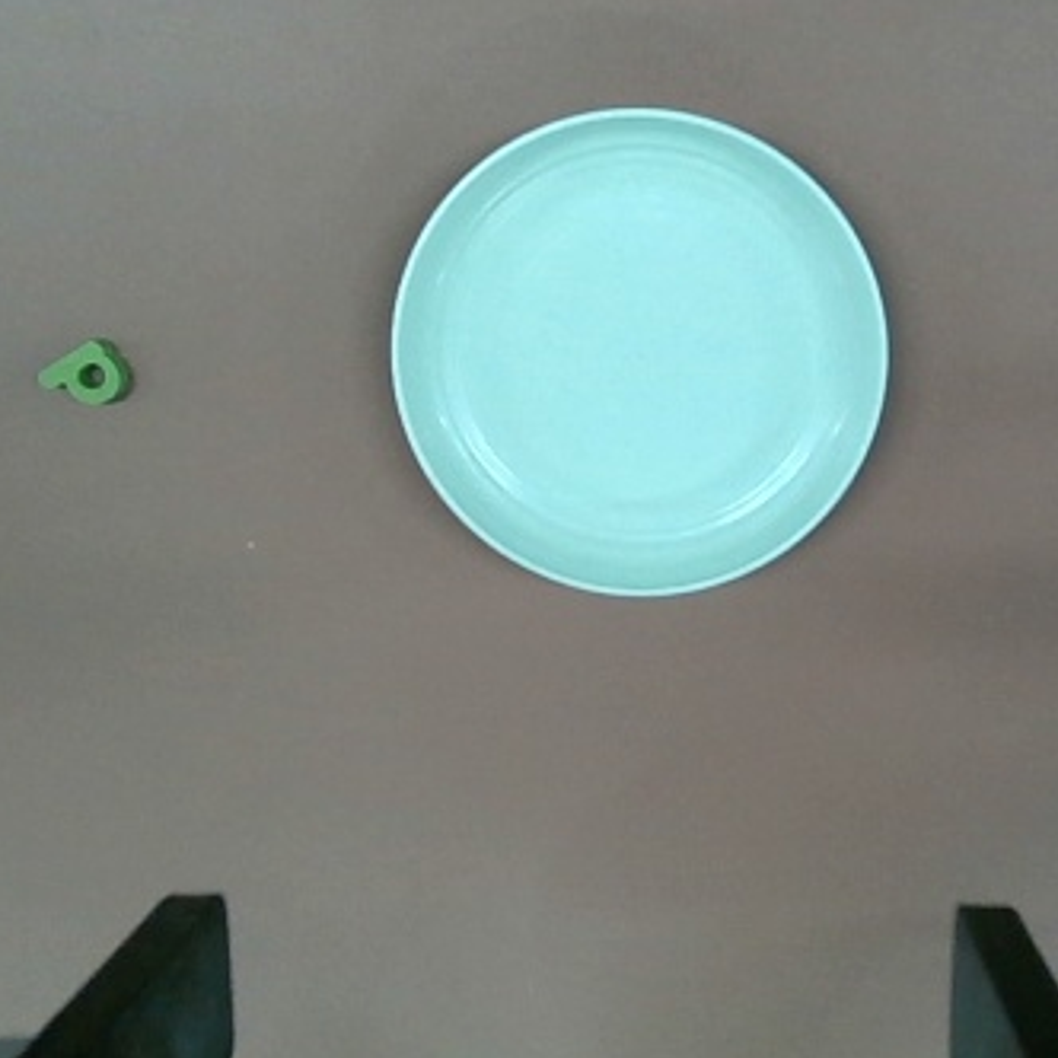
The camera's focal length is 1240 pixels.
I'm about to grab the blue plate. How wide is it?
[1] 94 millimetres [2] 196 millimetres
[2]
